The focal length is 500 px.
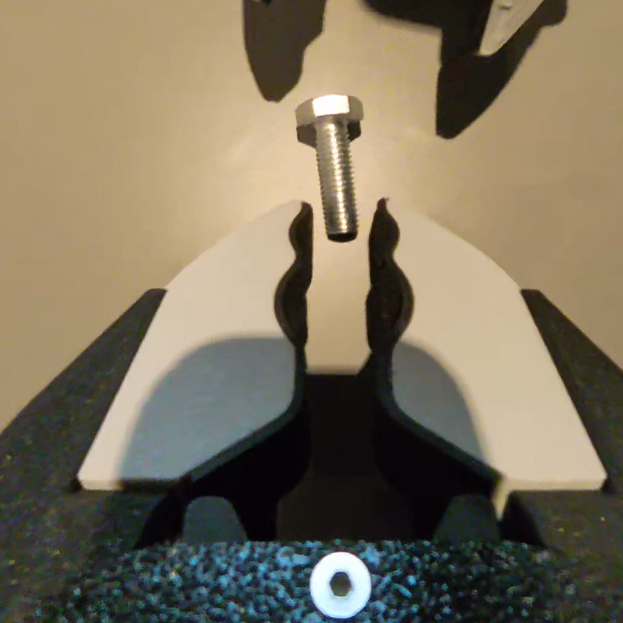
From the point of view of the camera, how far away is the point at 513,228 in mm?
144

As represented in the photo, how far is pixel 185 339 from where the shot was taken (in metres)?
0.087

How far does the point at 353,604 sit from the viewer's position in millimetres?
54

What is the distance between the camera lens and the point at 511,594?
52mm

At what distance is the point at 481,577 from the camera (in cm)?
5.4

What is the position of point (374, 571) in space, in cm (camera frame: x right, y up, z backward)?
(0.7, -2.6, -5.5)

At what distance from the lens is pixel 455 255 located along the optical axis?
103 millimetres

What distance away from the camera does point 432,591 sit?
0.174ft

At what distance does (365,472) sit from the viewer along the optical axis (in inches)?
5.76

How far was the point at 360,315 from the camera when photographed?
0.145 meters

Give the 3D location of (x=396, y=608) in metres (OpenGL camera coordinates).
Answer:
(0.009, -0.028, -0.052)
